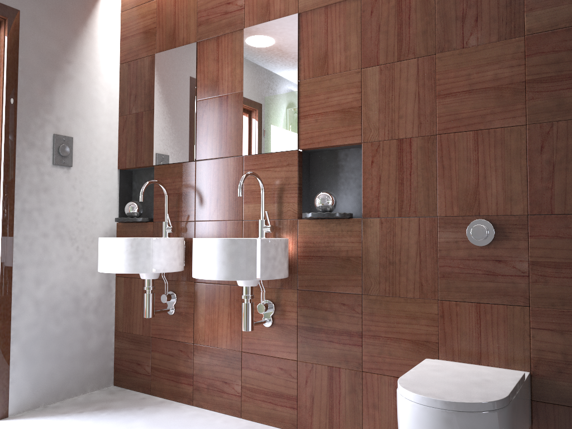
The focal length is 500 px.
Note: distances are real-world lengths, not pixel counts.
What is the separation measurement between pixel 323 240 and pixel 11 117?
5.39 ft

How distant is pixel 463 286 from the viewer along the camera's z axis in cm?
184

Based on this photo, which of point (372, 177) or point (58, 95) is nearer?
point (372, 177)

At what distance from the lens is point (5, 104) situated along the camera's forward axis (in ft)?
7.89

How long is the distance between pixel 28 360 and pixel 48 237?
2.03 ft

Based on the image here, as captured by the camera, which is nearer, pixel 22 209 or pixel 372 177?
pixel 372 177

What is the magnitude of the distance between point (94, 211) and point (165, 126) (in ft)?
2.09

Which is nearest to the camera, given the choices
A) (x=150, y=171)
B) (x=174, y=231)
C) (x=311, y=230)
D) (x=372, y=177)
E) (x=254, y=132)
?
(x=372, y=177)

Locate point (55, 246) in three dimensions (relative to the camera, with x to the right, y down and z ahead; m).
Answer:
(-1.22, 0.17, 2.61)

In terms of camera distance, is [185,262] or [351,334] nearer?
[351,334]

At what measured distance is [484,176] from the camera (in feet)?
5.95

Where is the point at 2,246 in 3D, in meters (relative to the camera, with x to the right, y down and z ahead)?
(-1.36, 0.15, 2.38)

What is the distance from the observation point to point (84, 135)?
109 inches

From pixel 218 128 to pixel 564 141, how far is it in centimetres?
156

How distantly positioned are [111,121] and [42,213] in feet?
2.29

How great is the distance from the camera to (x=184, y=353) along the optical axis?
8.53 feet

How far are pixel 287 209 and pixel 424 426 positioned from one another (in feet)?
3.83

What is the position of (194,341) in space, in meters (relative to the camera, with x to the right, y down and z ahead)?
(-0.48, 0.66, 2.56)

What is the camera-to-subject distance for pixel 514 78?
5.81ft

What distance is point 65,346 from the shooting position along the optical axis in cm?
264

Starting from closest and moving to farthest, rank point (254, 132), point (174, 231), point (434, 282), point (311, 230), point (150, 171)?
point (434, 282) < point (311, 230) < point (254, 132) < point (174, 231) < point (150, 171)

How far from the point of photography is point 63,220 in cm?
265

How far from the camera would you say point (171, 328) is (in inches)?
105
